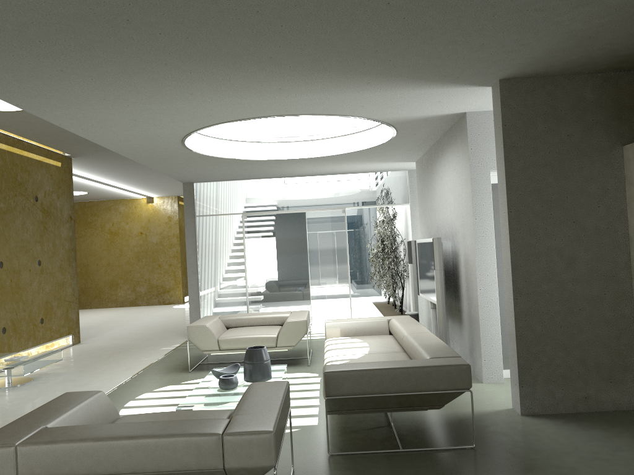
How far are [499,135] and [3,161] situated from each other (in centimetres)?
671

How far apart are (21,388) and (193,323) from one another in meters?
2.05

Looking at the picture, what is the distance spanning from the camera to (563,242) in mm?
4393

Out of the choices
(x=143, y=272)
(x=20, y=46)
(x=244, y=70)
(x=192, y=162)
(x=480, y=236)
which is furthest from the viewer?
(x=143, y=272)

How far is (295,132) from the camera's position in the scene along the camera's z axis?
23.7 ft

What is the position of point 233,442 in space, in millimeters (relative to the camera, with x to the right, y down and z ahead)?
(-393, 960, 2569)

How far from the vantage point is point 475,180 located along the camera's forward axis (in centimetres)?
546

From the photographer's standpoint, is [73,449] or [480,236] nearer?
[73,449]

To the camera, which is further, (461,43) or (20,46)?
(461,43)

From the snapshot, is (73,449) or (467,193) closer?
(73,449)

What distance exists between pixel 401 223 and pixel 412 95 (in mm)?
5996

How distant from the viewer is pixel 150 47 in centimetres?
334

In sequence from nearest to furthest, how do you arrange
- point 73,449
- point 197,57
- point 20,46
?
point 73,449, point 20,46, point 197,57

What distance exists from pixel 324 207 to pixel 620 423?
20.0 ft

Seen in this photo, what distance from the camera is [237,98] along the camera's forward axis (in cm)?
453

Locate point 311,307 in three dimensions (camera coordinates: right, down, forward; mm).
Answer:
(-101, 1202, 9392)

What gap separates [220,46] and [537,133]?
2605 millimetres

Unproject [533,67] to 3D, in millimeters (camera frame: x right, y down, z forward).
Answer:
(1645, -1292, 4173)

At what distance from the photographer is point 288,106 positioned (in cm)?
490

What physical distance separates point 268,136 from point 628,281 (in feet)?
15.4

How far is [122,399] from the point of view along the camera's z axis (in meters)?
5.58

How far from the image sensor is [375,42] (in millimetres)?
3471

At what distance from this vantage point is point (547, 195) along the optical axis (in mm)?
4406
